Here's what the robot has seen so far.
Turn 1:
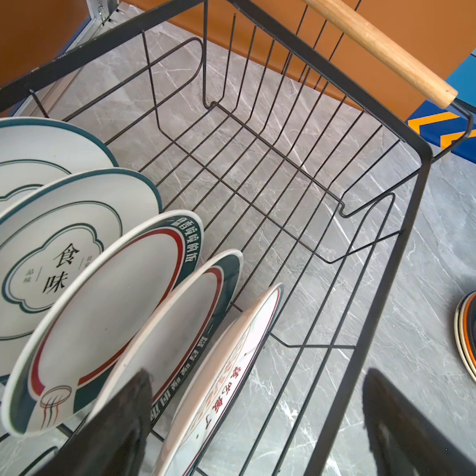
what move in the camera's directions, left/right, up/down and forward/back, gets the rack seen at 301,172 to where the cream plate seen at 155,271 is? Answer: left 6.4 inches, down 4.9 inches, back 7.3 inches
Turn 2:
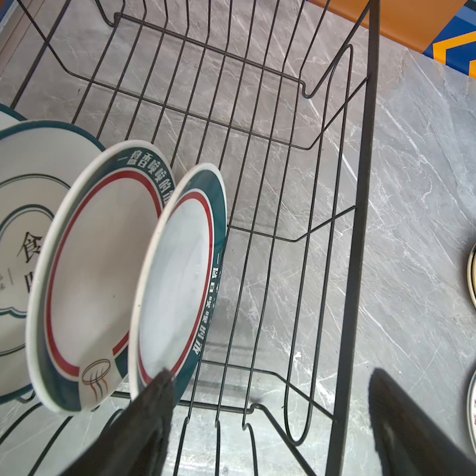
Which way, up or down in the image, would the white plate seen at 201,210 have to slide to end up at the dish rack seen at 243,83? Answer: up
